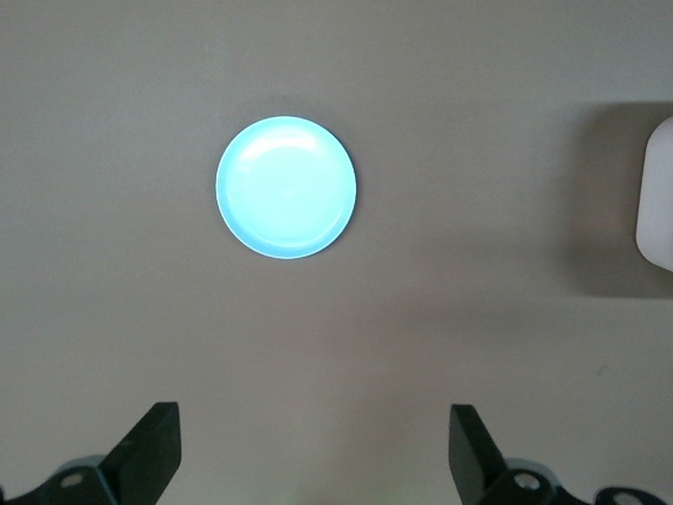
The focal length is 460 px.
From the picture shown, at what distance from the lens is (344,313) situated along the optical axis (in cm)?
64.2

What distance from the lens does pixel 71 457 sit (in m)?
0.702

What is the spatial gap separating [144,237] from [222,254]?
0.112 metres

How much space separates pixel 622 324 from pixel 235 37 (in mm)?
648

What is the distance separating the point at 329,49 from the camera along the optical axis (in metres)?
0.587

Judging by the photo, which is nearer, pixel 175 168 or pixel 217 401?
pixel 175 168

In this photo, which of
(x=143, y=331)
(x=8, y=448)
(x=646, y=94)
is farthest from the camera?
(x=8, y=448)

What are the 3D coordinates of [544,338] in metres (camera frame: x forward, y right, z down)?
(0.634, 0.291, 0.121)

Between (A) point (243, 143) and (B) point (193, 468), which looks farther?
(B) point (193, 468)

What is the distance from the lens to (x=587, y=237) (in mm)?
608

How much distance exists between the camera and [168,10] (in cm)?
58.8

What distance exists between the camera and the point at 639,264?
2.001 feet

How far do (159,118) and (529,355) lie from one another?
1.975 ft

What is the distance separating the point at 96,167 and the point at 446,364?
1.827 feet

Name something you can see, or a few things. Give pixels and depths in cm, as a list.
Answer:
- blue plate (286, 187): 61.3 cm

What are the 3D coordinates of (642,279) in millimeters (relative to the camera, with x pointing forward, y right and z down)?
(613, 417, 37)

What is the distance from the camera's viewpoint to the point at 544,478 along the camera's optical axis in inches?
4.08

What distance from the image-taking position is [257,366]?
66.2 cm
